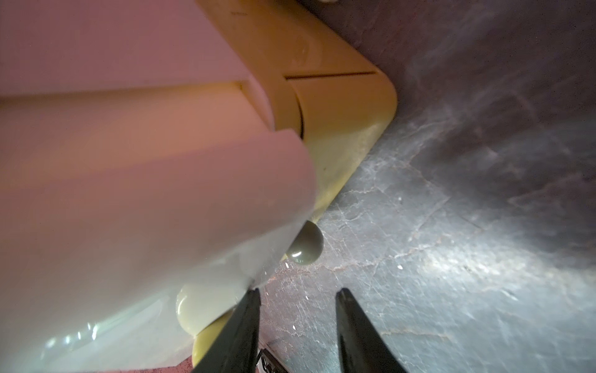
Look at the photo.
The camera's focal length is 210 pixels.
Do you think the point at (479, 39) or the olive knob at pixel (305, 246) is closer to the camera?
the point at (479, 39)
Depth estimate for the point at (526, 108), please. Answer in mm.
73 millimeters
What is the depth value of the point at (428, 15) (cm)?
8.7 centimeters
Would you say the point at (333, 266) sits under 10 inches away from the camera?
yep
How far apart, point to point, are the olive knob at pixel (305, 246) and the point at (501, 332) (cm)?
10.4 centimeters
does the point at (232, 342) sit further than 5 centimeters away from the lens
yep
